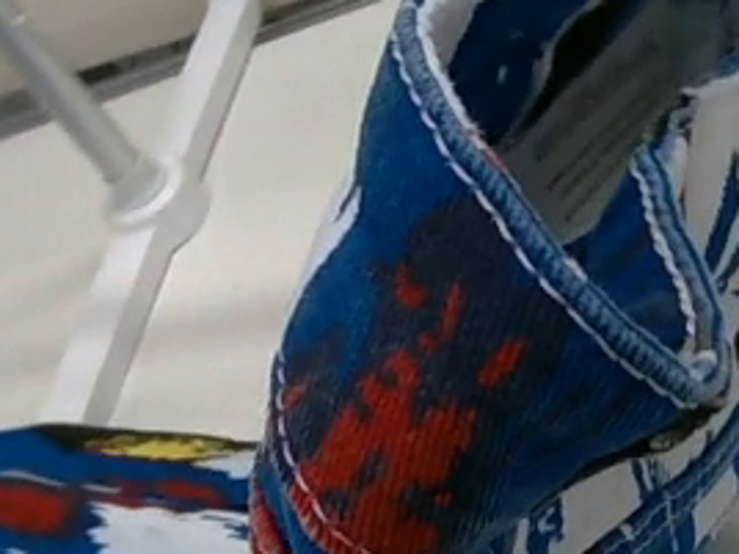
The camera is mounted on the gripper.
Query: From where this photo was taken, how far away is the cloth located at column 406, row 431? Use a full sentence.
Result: The camera sees the cloth located at column 406, row 431 at a depth of 108 mm.
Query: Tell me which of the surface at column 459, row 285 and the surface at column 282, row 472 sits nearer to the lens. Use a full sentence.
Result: Between the surface at column 459, row 285 and the surface at column 282, row 472, the one more in the foreground is the surface at column 459, row 285.
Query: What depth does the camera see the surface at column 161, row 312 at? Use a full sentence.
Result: From where the picture was taken, the surface at column 161, row 312 is about 600 mm away.
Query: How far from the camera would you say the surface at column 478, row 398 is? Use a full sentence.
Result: The surface at column 478, row 398 is at a depth of 103 mm.
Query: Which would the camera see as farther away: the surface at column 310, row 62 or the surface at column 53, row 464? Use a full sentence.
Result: Between the surface at column 310, row 62 and the surface at column 53, row 464, the one lying at greater depth is the surface at column 310, row 62.
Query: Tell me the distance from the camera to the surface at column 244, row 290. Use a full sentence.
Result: The surface at column 244, row 290 has a depth from the camera of 581 mm.
